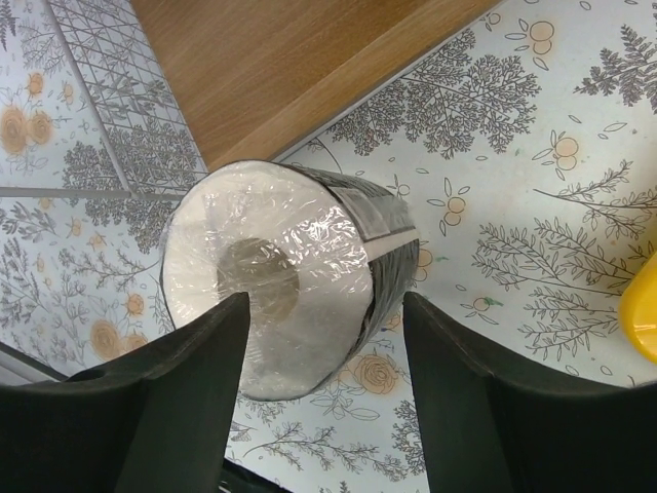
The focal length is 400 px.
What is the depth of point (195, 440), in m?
0.091
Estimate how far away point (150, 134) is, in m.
0.313
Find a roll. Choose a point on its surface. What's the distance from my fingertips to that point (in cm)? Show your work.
Where the fingertips would meet: pixel (325, 303), depth: about 14.9 cm
Roll: pixel (320, 245), depth: about 15.0 cm
Forward = object depth - fingertip depth = 15.0 - 14.9 = 0.1 cm
Right of the fingertips: about -0.2 cm
Down from the fingertips: about -2.1 cm
Distance = sqrt(forward^2 + right^2 + down^2) = sqrt(0.1^2 + (-0.2)^2 + (-2.1)^2) = 2.1 cm
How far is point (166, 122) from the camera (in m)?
0.305
